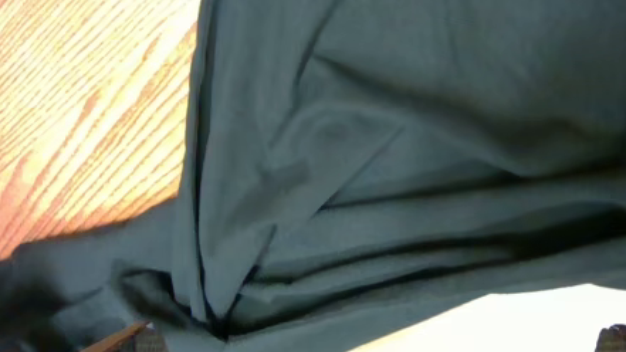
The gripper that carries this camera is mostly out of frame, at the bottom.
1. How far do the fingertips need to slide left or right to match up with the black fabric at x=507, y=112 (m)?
Right 0.067 m
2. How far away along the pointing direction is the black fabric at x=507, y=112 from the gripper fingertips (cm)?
16.5 cm
